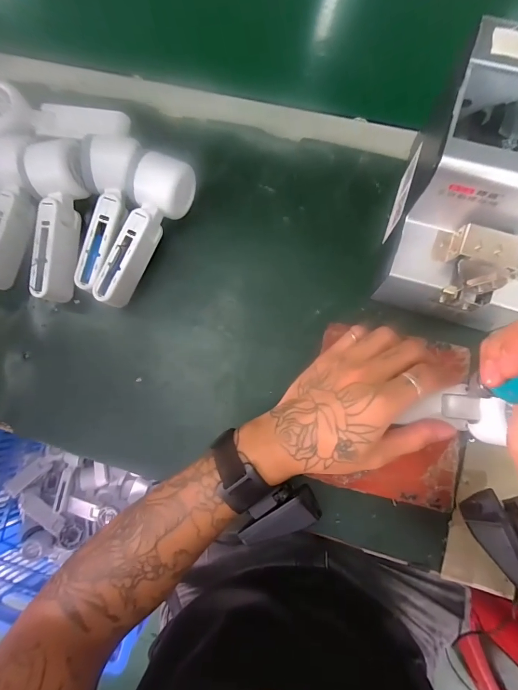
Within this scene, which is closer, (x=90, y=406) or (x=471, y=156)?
(x=471, y=156)

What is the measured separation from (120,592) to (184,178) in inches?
14.98

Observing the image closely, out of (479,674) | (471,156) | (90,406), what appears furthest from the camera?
(479,674)

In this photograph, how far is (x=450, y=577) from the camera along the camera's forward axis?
323 millimetres

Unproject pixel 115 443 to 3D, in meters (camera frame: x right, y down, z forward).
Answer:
(-0.153, 0.105, 0.376)

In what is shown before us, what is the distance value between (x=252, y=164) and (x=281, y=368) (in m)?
0.232

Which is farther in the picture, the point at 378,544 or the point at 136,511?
the point at 378,544

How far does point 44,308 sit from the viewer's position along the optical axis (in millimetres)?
384

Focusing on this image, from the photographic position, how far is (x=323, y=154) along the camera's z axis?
383 millimetres

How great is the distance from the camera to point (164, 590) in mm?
291

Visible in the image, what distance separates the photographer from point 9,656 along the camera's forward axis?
0.791ft

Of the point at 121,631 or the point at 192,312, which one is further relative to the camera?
the point at 192,312

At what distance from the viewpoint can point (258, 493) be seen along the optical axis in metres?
0.285

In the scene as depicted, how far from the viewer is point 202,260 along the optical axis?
15.64 inches

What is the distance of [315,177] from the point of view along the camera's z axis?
1.270 ft

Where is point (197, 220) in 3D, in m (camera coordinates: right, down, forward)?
(-0.070, -0.141, 0.401)

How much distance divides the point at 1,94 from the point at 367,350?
0.457 meters

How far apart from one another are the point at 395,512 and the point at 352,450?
0.421 ft

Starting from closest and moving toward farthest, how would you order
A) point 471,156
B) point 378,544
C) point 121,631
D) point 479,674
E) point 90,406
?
point 471,156 < point 121,631 < point 378,544 < point 90,406 < point 479,674

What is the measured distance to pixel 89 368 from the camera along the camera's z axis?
37.7cm

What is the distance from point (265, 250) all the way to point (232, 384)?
0.498 ft

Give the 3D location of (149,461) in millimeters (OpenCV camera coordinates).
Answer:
(-117, 124, 376)

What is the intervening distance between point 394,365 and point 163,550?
0.232 meters
